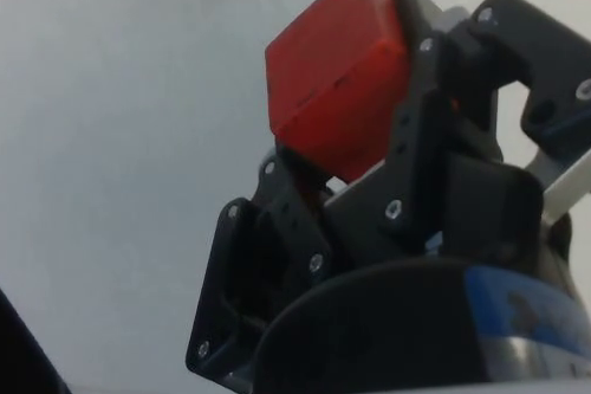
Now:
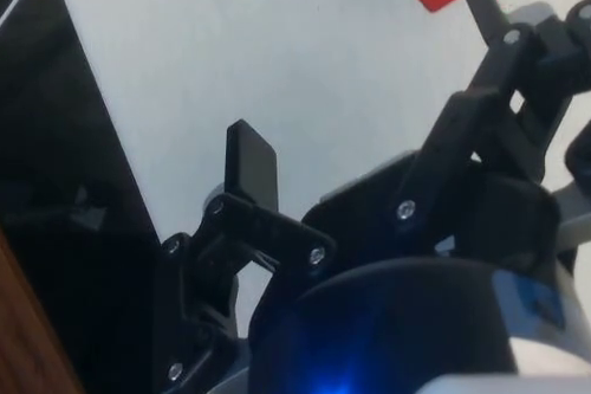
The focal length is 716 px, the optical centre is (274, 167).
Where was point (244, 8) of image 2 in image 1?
out of view
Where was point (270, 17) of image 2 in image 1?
[11, 8]
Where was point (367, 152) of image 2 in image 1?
[135, 124]
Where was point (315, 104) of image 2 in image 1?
[75, 86]
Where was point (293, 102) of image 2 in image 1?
[55, 86]
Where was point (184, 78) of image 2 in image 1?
out of view
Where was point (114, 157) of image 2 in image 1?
out of view
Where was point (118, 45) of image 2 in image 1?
out of view
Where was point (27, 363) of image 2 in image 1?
out of view
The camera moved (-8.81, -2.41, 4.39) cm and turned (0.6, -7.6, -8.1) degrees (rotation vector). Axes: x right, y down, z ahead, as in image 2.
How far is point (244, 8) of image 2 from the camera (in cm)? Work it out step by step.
Match in image 1: out of view, so can't triangulate
Depth ≈ 44.1 cm
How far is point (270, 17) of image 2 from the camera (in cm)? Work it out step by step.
Match in image 1: (11, 8)
Lens distortion: small
With the camera's turn undone = (11, 8) rotated by (-0.6, 7.6, 8.1) degrees = (138, -6)
Shift in x = 138 − 270 = -132 px
Pixels from centre = 138 − 274 = -136 px
Depth = (focal length × move right − pixels from centre × move ahead) ÷ shift = (716 × (-8.81) − (-136) × 4.39) ÷ (-132) = (-6307.96 − (-597.04)) ÷ (-132) = -5710.92 ÷ (-132) = 43.3 cm
